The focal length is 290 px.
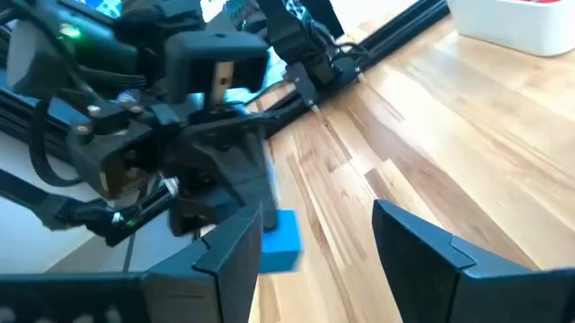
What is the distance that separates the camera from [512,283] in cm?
4.6

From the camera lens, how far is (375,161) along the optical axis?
436mm

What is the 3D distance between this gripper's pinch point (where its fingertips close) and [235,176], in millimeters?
92

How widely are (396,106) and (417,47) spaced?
149 millimetres

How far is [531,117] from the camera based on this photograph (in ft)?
1.136

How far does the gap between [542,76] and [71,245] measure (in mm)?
3660

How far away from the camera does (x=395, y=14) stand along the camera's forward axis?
0.619 m

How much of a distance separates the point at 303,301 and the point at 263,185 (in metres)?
0.239

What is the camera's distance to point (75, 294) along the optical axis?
36 millimetres

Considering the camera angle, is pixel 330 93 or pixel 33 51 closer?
pixel 33 51

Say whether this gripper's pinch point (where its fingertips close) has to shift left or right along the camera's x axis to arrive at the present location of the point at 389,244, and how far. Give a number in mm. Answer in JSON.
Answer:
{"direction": "right", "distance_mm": 19}

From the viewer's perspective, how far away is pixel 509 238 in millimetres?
287

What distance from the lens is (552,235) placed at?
27.1cm

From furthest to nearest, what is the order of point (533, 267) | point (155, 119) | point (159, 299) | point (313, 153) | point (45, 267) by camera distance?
point (45, 267) → point (313, 153) → point (533, 267) → point (155, 119) → point (159, 299)

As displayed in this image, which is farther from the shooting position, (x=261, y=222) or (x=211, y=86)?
(x=211, y=86)

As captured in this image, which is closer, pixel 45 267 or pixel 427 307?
pixel 427 307

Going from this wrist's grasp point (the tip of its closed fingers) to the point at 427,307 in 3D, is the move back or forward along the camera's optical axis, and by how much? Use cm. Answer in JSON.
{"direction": "back", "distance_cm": 3.8}

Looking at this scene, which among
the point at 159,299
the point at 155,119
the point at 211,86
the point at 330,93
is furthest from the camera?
the point at 330,93

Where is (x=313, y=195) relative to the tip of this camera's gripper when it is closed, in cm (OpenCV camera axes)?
(2.1, 3.4, 35.4)

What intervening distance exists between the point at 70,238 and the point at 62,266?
28.0cm

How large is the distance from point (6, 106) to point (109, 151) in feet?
9.288

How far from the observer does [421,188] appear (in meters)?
0.370

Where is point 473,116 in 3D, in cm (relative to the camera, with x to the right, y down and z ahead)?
(24.2, -6.2, 38.9)

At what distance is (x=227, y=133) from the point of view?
0.640 ft

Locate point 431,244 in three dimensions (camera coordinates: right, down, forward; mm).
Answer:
(34, 20, 70)

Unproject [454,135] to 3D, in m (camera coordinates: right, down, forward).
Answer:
(0.216, -0.036, 0.389)

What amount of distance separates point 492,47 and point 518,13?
8.0 cm
